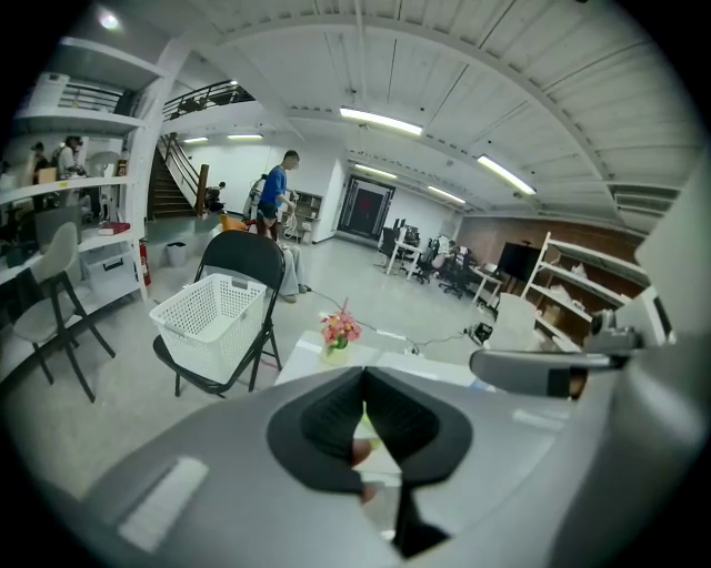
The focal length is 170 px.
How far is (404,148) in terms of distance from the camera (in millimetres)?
3116

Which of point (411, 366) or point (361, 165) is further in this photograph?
point (361, 165)

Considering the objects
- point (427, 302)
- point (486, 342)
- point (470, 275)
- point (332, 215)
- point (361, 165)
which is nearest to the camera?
point (486, 342)

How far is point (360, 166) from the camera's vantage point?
4.30 m

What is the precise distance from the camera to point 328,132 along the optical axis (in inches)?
124.19

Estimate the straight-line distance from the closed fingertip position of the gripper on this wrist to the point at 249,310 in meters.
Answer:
0.53

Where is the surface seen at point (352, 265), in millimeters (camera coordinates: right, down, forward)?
(-171, -375, 3494)

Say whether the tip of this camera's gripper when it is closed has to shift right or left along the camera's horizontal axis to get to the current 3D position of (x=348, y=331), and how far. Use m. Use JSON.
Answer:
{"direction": "left", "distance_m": 0.051}

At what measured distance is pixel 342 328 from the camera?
542mm

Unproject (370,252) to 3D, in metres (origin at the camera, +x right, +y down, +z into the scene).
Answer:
(0.315, -1.022, 5.421)

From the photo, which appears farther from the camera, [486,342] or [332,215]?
[332,215]

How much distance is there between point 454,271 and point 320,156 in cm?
441.1

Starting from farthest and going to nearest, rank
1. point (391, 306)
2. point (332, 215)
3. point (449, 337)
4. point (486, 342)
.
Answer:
1. point (332, 215)
2. point (391, 306)
3. point (449, 337)
4. point (486, 342)

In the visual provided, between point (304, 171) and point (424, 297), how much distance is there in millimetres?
4137

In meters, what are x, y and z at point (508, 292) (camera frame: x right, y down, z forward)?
(3.323, 0.200, 3.064)

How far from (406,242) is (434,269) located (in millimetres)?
960

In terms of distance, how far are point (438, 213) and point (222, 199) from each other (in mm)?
6863

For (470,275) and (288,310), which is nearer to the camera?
(288,310)

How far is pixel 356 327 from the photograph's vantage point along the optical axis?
0.59 meters

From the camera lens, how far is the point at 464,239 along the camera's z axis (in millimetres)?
5469

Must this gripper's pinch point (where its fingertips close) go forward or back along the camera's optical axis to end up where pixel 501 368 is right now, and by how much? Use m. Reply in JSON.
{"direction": "back", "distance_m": 0.020}

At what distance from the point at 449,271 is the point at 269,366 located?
4.10 meters

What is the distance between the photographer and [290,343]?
1.16 m

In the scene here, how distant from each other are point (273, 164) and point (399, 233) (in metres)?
3.77

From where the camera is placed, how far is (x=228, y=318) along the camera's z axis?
24.93 inches

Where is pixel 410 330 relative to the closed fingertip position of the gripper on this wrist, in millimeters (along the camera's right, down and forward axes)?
(549, 472, 1696)

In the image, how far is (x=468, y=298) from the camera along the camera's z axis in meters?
3.78
